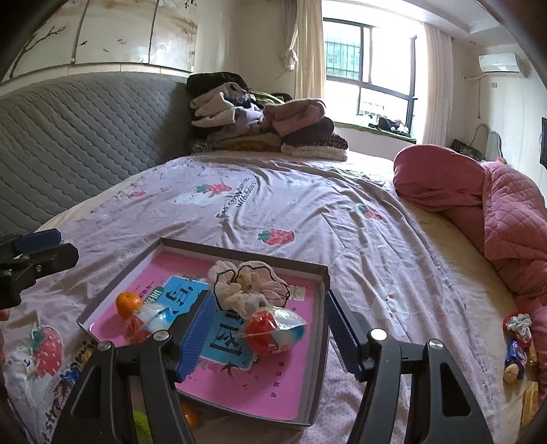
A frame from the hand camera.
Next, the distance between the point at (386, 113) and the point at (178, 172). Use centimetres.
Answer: roughly 334.5 cm
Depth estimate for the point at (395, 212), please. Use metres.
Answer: roughly 0.504 m
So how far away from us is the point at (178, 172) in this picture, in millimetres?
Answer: roughly 740 mm
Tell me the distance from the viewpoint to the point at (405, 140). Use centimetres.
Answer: roughly 215.9 cm
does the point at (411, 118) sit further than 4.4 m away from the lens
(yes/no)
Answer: no
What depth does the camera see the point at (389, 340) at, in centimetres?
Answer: roughly 6.7 cm
